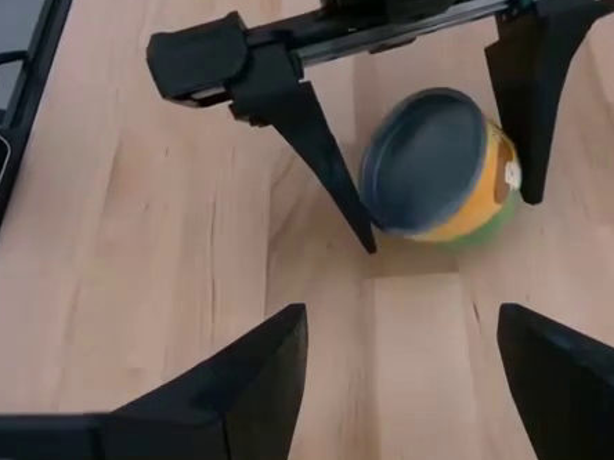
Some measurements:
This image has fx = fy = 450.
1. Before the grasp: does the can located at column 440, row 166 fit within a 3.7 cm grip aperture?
no
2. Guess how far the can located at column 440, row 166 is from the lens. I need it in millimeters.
178 mm
